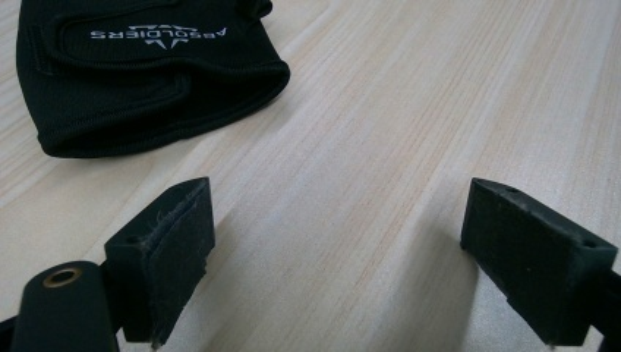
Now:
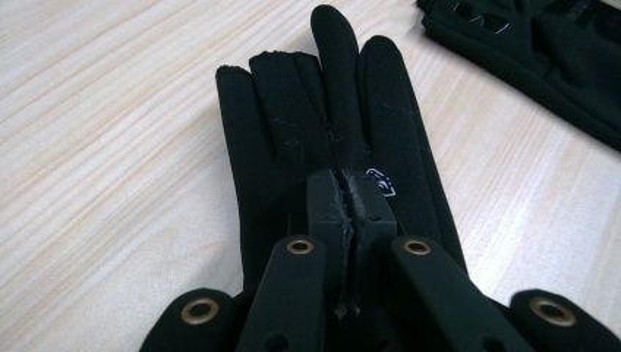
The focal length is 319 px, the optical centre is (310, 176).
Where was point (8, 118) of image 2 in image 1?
out of view
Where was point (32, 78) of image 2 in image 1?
out of view
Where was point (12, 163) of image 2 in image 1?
out of view
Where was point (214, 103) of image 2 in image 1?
hidden
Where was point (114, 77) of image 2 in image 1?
hidden
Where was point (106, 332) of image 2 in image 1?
[7, 259]
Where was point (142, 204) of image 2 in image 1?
hidden
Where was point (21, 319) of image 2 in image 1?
out of view
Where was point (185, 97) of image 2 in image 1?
hidden
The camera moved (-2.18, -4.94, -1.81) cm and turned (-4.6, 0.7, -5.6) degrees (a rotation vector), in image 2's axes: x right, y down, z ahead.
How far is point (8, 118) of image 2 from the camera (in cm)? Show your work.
Same point in image 1: out of view, so can't triangulate
Depth ≈ 15.1 cm
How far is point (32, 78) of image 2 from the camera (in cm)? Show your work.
Same point in image 1: out of view, so can't triangulate
Depth ≈ 16.1 cm
